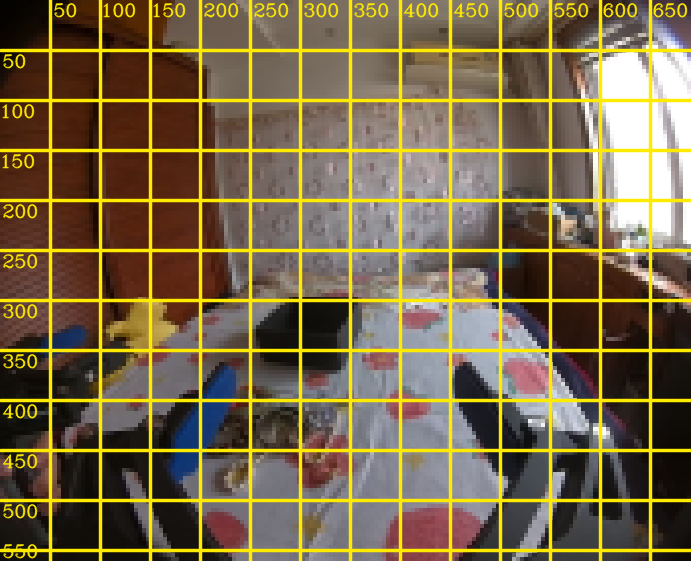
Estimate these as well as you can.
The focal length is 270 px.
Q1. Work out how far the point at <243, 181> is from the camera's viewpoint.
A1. approx. 213.1 centimetres

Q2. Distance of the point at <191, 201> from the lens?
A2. approx. 114.1 centimetres

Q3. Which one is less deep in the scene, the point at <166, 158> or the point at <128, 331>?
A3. the point at <128, 331>

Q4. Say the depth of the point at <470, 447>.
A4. approx. 20.5 centimetres

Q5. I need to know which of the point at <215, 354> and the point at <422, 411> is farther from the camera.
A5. the point at <215, 354>

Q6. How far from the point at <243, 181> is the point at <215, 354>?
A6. approx. 215.4 centimetres

